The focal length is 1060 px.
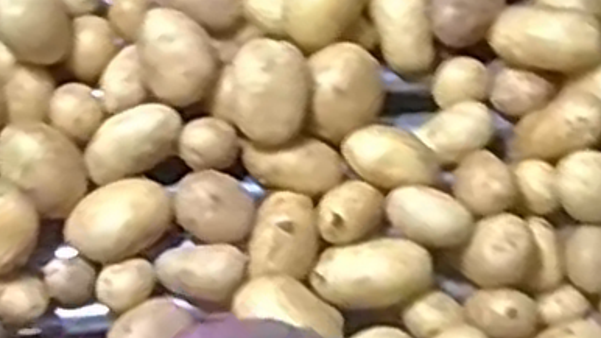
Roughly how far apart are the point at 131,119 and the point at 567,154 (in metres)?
0.226

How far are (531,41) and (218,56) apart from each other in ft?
0.553

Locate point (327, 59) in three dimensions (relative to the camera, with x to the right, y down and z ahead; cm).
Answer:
(1.4, -5.8, 56.4)

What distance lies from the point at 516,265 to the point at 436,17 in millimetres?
141

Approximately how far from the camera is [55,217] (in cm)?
54.7

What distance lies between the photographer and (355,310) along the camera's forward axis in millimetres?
558

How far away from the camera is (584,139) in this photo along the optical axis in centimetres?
55.2

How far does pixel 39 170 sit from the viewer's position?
53.4cm

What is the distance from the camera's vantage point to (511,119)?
592 millimetres

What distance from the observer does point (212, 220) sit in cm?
54.7

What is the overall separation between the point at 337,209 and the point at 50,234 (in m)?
0.149

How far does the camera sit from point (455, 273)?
56.2 cm

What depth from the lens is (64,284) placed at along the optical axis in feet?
1.765

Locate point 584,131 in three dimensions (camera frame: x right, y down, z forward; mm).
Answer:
(146, -20, 551)

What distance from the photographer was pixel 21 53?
1.825 feet

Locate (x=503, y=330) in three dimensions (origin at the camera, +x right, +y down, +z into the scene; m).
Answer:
(0.102, 0.081, 0.543)

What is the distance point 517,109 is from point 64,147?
0.808ft

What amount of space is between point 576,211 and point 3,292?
29.2 centimetres
